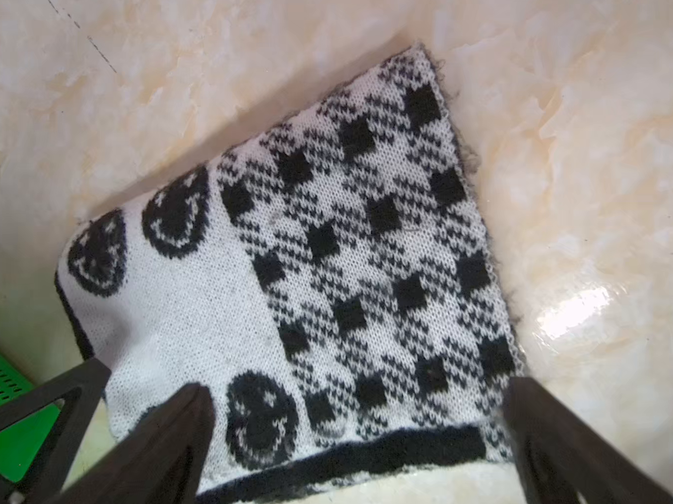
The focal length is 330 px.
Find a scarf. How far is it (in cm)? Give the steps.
Position in the image: (288, 260)
Edge pixels: (235, 145), (348, 485)
Apparent span = √((348 - 235)² + (485 - 145)²) = 358 px
Physical span ≈ 22.1 cm
Depth = focal length × physical span / apparent span = 330 × 22.1 / 358 = 20.4 cm
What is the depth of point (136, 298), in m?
0.240
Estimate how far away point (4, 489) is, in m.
0.168
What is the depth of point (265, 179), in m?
0.203
